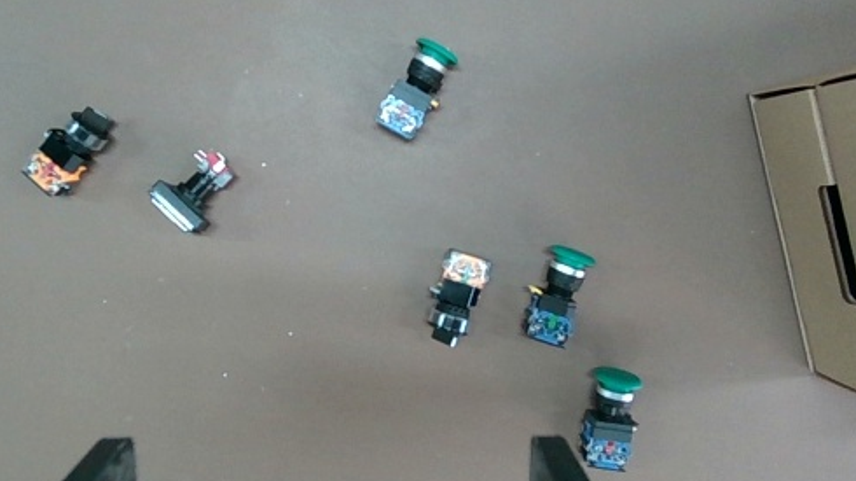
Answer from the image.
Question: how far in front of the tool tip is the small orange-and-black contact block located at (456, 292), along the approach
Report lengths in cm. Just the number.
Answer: 38.3

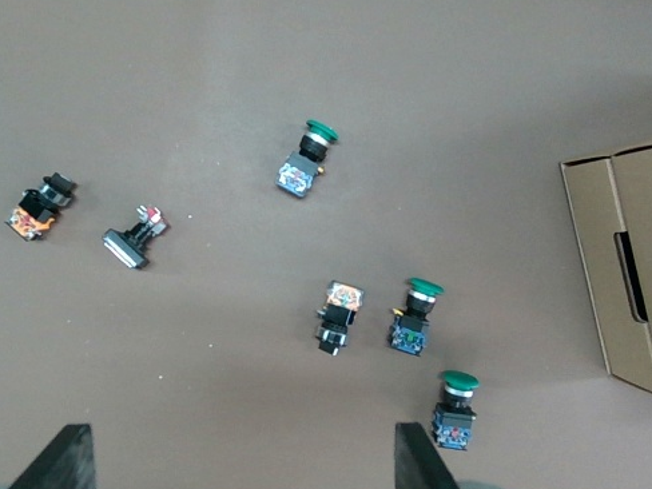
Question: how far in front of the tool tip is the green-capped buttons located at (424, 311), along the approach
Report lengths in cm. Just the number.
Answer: 37.9

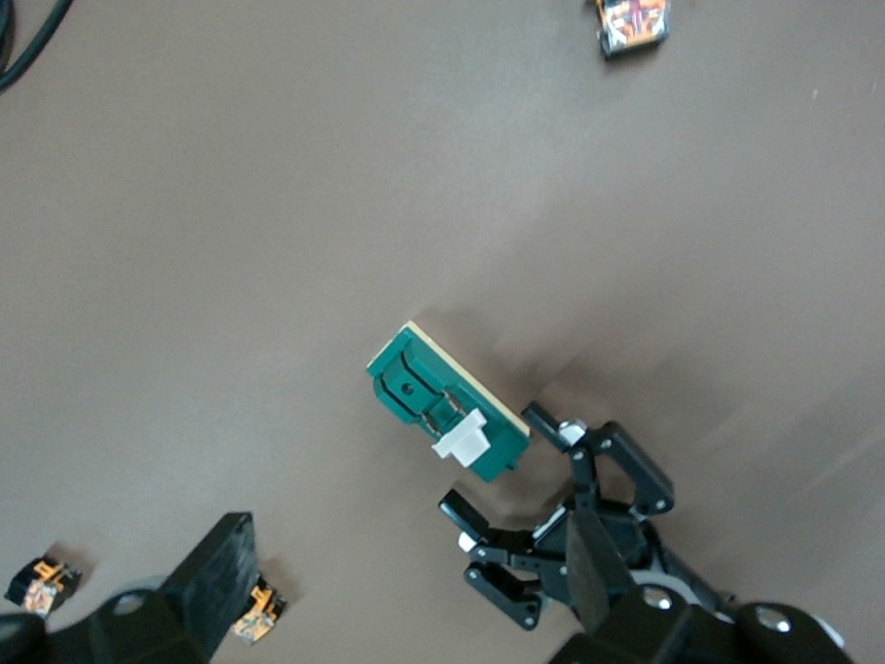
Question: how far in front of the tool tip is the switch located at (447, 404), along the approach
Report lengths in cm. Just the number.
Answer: 19.8

